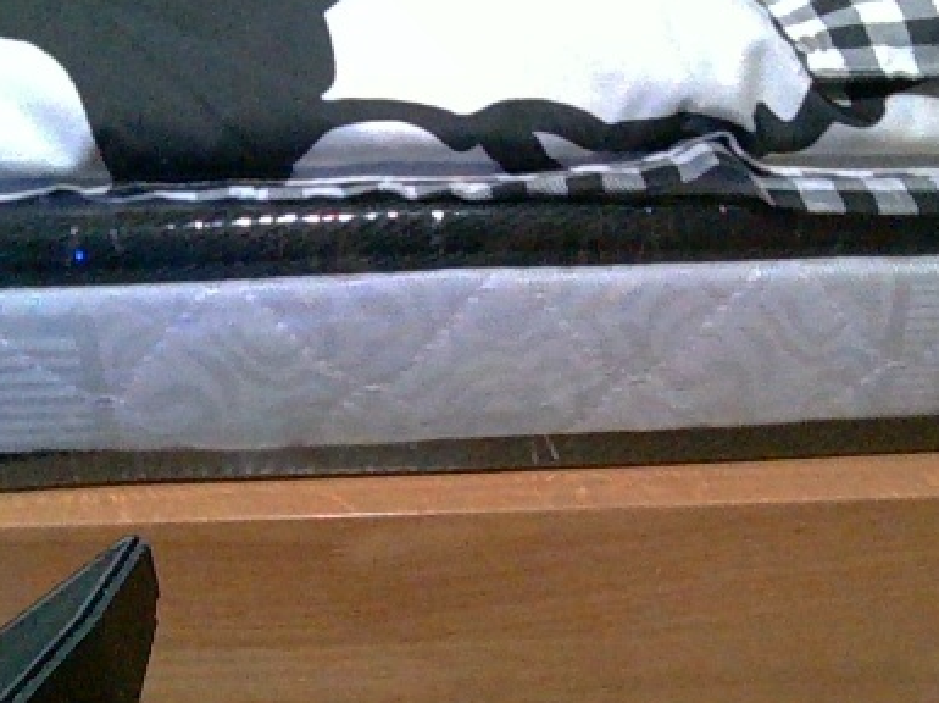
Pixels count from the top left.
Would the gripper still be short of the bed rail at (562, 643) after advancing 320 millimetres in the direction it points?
no

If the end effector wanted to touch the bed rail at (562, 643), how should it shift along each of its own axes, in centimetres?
Shift 1.7 centimetres right, 16.8 centimetres down and 15.0 centimetres forward.

